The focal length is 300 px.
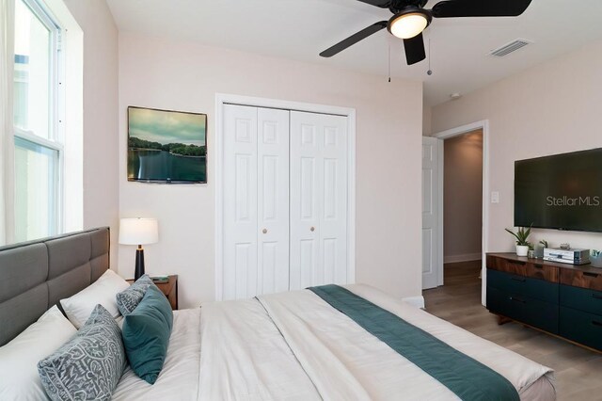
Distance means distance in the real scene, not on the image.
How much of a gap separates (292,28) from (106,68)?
1.55m

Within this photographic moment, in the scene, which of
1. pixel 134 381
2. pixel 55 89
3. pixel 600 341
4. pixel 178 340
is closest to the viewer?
pixel 134 381

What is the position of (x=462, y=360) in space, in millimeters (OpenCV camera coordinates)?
(662, 658, 1229)

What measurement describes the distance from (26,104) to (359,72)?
120 inches

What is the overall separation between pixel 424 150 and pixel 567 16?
2250 mm

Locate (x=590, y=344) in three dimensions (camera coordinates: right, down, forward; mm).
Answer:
(2375, 1178, 2461)

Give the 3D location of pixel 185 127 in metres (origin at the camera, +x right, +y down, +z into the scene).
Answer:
(-1.10, -0.70, 2.87)

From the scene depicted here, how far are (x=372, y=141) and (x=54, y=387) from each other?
340 centimetres

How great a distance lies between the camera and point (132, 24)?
2607 mm

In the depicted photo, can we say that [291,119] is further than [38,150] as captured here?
Yes

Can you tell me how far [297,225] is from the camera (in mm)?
3338

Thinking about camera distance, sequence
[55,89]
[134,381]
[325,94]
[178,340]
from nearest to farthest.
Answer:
[134,381] → [178,340] → [55,89] → [325,94]

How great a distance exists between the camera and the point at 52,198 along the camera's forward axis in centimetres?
178

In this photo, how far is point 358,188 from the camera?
11.6 feet

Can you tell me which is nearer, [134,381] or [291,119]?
[134,381]

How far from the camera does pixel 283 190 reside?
3.27 metres

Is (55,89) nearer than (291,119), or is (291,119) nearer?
(55,89)

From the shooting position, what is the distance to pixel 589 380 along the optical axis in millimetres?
2223

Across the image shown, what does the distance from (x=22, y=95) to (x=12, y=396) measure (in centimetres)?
137

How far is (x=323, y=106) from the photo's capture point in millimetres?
3385

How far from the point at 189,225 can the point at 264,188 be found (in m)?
0.84

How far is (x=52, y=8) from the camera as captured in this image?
5.36ft

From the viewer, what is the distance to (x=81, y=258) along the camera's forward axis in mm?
1633
